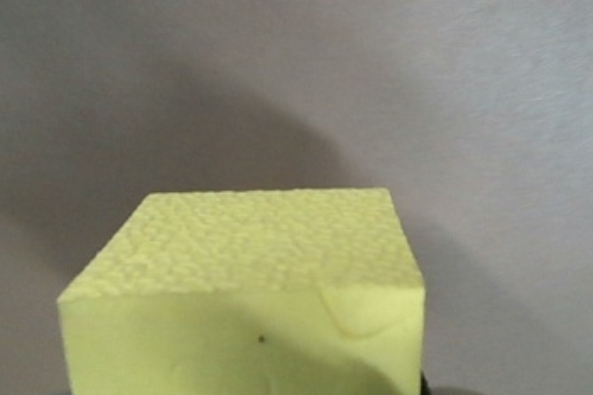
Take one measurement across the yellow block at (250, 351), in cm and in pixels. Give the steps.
True span: about 5.8 cm
Endpoints: (66, 351), (419, 351)
Span in the image = 419 - 66 = 353 px
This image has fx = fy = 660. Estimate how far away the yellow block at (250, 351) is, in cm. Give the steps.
Depth = focal length * true span / span in the image = 660 * 5.8 / 353 = 10.8 cm
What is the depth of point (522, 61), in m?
0.195
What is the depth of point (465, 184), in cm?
20.2
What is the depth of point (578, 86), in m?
0.195
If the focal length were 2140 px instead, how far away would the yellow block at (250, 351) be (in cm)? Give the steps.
Depth = focal length * true span / span in the image = 2140 * 5.8 / 353 = 35.2 cm
